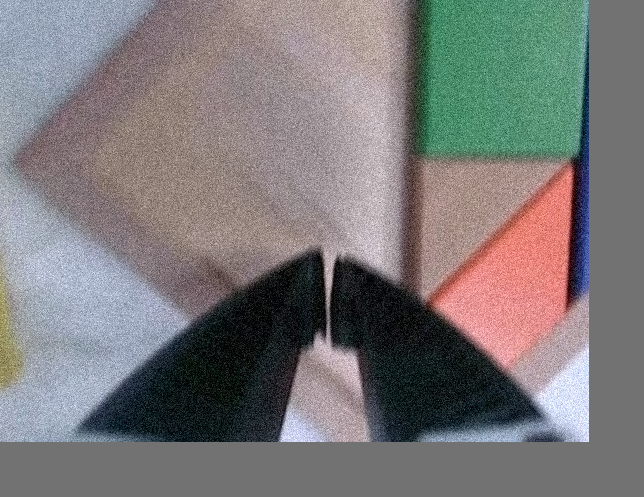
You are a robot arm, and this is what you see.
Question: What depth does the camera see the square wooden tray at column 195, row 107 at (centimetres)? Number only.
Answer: 13.0

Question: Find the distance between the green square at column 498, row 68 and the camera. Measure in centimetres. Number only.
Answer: 12.0

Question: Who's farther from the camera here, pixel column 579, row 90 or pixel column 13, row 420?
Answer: pixel column 13, row 420

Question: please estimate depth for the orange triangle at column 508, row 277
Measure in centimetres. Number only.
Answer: 12.8

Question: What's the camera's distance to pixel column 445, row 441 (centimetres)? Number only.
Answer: 7.4

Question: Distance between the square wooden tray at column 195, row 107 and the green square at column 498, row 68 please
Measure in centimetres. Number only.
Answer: 6.6

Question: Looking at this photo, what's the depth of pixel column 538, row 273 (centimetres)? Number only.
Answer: 12.8

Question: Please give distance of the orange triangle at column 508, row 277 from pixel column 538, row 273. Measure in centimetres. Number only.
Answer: 0.7

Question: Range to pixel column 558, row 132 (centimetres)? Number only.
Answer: 12.2

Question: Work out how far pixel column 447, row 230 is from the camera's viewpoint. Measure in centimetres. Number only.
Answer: 12.7

